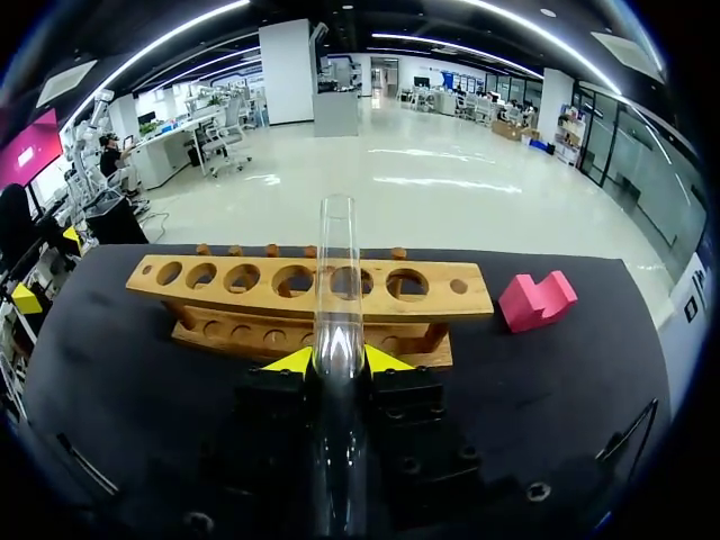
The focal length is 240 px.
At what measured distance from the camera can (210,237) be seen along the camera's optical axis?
1579 millimetres

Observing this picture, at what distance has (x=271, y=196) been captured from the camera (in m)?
1.99

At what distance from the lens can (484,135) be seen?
3980mm

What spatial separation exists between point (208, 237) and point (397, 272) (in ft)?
5.94

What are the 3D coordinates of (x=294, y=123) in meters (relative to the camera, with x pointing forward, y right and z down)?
(4.336, -1.086, -2.943)

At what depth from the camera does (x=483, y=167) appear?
8.479 ft

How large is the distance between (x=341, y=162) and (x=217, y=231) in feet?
5.11

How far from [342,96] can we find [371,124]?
1.14 meters

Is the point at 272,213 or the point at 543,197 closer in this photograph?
the point at 272,213

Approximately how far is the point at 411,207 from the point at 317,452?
1.90 metres

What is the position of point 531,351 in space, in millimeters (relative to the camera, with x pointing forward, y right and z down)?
(160, 173, 83)

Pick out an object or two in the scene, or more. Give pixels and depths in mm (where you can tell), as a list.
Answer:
- pink block (538, 300): 157 mm
- clear glass test tube (334, 296)
- wooden rack (232, 276): 126 mm

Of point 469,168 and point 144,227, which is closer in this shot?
point 144,227

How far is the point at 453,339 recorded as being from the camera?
0.18 metres

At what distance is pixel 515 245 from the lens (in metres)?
1.47

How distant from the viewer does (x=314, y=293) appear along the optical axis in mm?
109

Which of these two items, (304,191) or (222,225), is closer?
(222,225)

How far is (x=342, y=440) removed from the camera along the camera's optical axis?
0.07m
